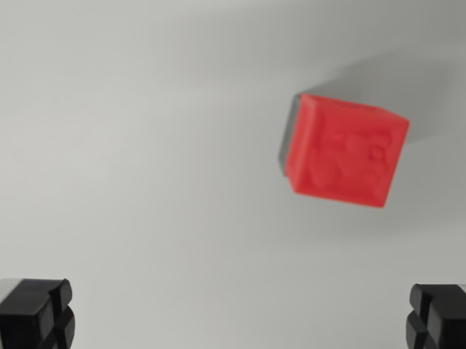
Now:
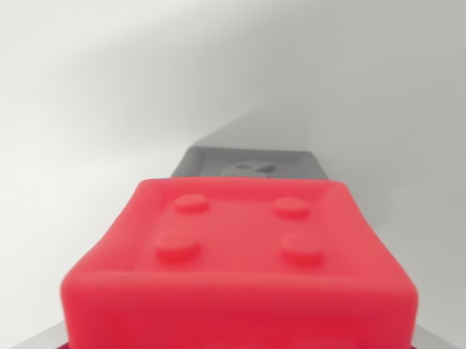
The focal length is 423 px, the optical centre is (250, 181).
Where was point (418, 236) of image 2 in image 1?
[408, 167]
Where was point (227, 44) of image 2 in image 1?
[328, 42]
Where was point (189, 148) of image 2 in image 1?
[295, 95]
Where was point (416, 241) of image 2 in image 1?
[407, 170]
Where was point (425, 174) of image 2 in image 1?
[418, 131]
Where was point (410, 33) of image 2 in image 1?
[423, 53]
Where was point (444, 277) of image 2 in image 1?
[418, 194]
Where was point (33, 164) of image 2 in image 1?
[207, 89]
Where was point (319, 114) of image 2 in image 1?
[369, 88]
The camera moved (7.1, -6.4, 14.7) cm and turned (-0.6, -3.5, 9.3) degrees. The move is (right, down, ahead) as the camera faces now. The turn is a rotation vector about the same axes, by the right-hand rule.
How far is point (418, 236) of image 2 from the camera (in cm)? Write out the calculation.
Same point in image 1: (408, 167)
Lens distortion: small
Without the rotation = (408, 167) rotated by (0.6, 3.5, -9.3) degrees = (433, 134)
Shift in y = 134 - 236 = -102 px
Pixels from centre = 134 - 181 = -47 px
Depth = (focal length · move down - pixels from centre · move ahead) / shift = (423 · (-6.4) - (-47) · 14.7) / (-102) = (-2707.2 - (-690.9)) / (-102) = -2016.3 / (-102) = 19.8 cm
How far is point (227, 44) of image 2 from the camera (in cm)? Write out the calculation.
Same point in image 1: (328, 42)
Lens distortion: small
Without the rotation = (328, 42) rotated by (0.6, 3.5, -9.3) degrees = (331, 22)
Shift in x = 331 - 227 = 104 px
Pixels from centre = 331 - 250 = 81 px
Depth = (focal length · move right - pixels from centre · move ahead) / shift = (423 · 7.1 - 81 · 14.7) / 104 = (3003.3 - 1190.7) / 104 = 1812.6 / 104 = 17.4 cm
